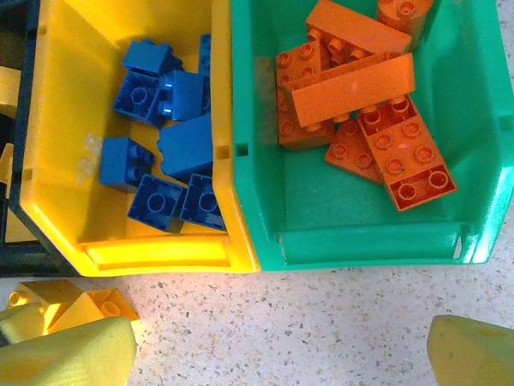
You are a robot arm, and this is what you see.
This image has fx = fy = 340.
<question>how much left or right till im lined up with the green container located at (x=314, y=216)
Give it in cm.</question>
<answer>Right by 2.4cm</answer>
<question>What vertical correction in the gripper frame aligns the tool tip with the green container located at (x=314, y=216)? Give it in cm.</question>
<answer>Down by 2.9cm</answer>
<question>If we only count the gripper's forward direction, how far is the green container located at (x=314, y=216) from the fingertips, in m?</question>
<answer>0.127m</answer>
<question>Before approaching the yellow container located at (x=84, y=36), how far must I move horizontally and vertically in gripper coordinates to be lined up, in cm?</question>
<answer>Left by 12.6cm / up by 7.7cm</answer>
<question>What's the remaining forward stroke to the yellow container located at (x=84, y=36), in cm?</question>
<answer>17.4cm</answer>
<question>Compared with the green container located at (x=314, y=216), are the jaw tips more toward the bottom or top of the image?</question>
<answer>Bottom</answer>
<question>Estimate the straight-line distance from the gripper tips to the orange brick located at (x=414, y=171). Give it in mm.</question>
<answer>125mm</answer>
